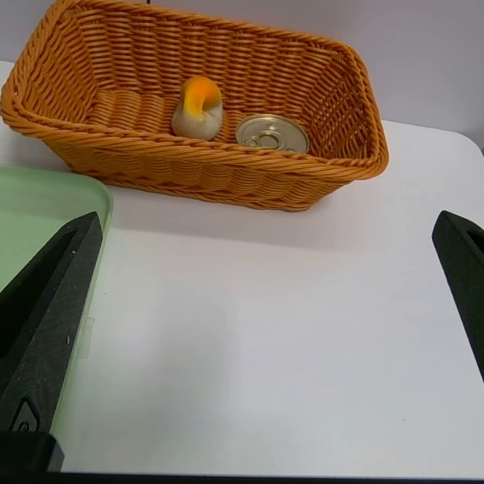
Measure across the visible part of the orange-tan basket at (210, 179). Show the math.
Real span: about 29.6 cm
Opposite edges: (10, 72), (386, 141)
Apparent span = sqrt((386 - 10)^2 + (141 - 72)^2) = 382 px
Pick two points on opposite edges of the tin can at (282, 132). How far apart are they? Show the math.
Real span: about 6.5 cm
Opposite edges: (237, 127), (307, 136)
Apparent span = sqrt((307 - 237)^2 + (136 - 127)^2) = 71 px
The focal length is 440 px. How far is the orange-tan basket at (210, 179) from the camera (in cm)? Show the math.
Distance = focal length * real span / apparent span = 440 * 29.6 / 382 = 34.1 cm
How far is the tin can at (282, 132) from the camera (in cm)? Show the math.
Distance = focal length * real span / apparent span = 440 * 6.5 / 71 = 40.3 cm
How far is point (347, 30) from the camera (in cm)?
44.2
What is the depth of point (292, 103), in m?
0.471
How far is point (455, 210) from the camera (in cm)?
45.4
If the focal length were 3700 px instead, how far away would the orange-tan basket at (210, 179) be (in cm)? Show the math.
Distance = focal length * real span / apparent span = 3700 * 29.6 / 382 = 286.7 cm
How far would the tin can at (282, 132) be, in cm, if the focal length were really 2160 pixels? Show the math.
Distance = focal length * real span / apparent span = 2160 * 6.5 / 71 = 197.7 cm
